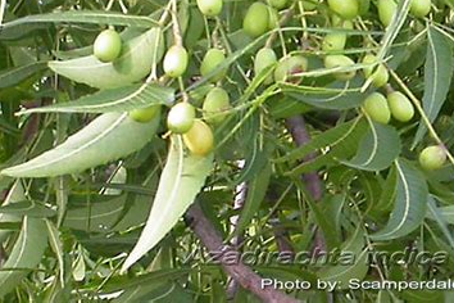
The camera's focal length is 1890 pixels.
The range from the camera to point (200, 28) is 34.1 in.
The segment joining the brown branch near (308, 176) and the green leaf near (90, 147) has a length of 15.0 in.
Measured point to point, point (200, 28) and point (104, 48) are 3.0 in apart.
The distance from the camera to the green leaf near (90, 147) is 31.1 in.
